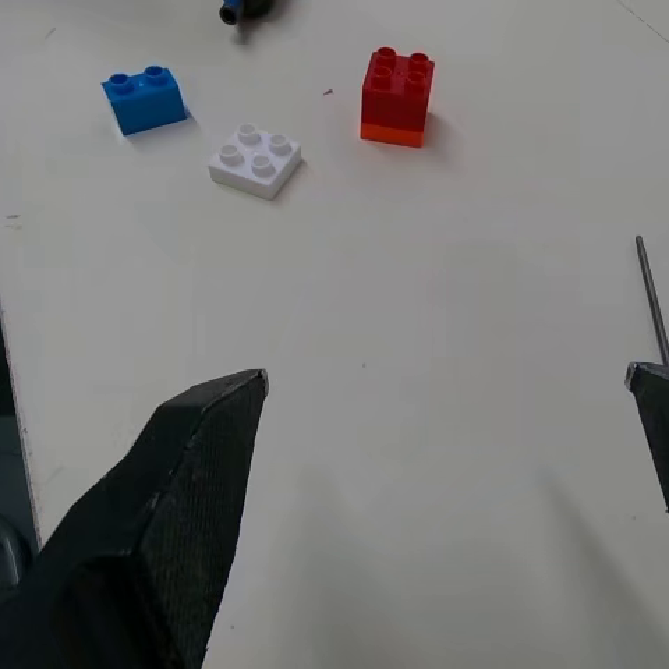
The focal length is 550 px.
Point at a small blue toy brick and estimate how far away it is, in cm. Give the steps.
Location: (145, 101)
Opposite edges: (113, 107), (177, 89)
Size in pixels = sqrt((177 - 113)^2 + (107 - 89)^2) = 66 px
Physical size ≈ 3.0 cm
Depth = focal length * physical size / size in pixels = 550 * 3.0 / 66 = 25.0 cm
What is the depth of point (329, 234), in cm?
24.4
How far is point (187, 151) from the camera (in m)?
0.265
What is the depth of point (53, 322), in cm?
21.1
